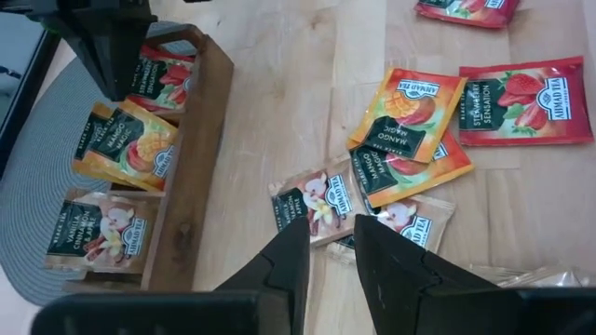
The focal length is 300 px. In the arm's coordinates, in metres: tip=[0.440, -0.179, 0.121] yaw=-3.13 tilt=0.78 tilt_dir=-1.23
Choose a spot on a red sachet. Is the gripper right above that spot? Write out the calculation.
Red sachet: at (522, 105)
Going straight down, the gripper lands at: (367, 256)
Error right in the picture: about 0.117 m
Error up in the picture: about 0.098 m
Picture right, in the arm's axes = (cos(yaw), sin(yaw)) = (cos(-3.13), sin(-3.13)) = (-1.000, -0.012)
Picture up, in the arm's axes = (-sin(yaw), cos(yaw)) = (0.012, -1.000)
Move = error right * picture right + error up * picture up = 0.117 * (-1.000, -0.012) + 0.098 * (0.012, -1.000) = (-0.116, -0.099) m
Target = tip + move = (0.440, -0.179) + (-0.116, -0.099) = (0.324, -0.278) m
Length of the move = sqrt((-0.116)^2 + (-0.099)^2) = 0.153 m
Lined up (within 0.02 m)? 0.153 >= 0.02, so no
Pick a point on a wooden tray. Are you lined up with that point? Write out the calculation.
Wooden tray: at (169, 274)
Going straight down, the gripper lands at: (367, 256)
Error right in the picture: about -0.156 m
Error up in the picture: about -0.011 m
Picture right, in the arm's axes = (cos(yaw), sin(yaw)) = (cos(-3.13), sin(-3.13)) = (-1.000, -0.012)
Picture up, in the arm's axes = (-sin(yaw), cos(yaw)) = (0.012, -1.000)
Move = error right * picture right + error up * picture up = -0.156 * (-1.000, -0.012) + (-0.011) * (0.012, -1.000) = (0.156, 0.013) m
Target = tip + move = (0.440, -0.179) + (0.156, 0.013) = (0.596, -0.166) m
Length of the move = sqrt(0.156^2 + 0.013^2) = 0.157 m
Lined up (within 0.02 m)? 0.157 >= 0.02, so no
